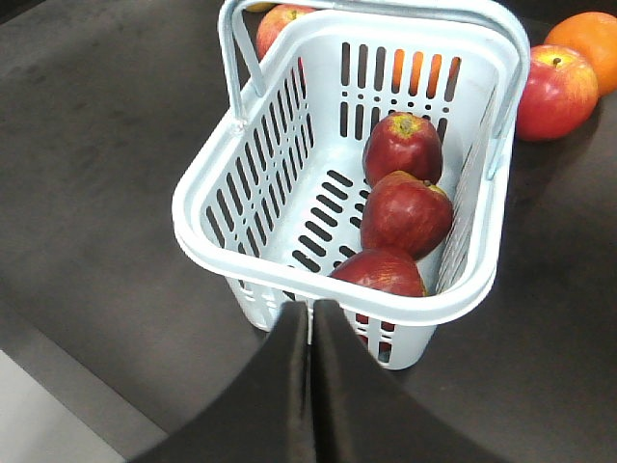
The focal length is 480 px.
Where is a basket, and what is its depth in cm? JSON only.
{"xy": [273, 192], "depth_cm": 42.1}
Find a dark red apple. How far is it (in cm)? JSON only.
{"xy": [403, 142], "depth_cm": 41.1}
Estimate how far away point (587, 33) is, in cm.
48.0
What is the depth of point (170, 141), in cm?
56.1
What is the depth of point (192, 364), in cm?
39.0
